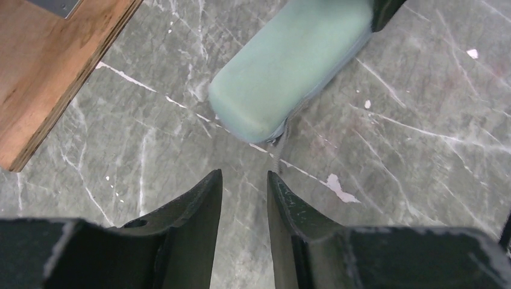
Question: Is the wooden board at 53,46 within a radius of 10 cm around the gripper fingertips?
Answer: no

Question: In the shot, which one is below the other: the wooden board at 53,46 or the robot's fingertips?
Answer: the robot's fingertips

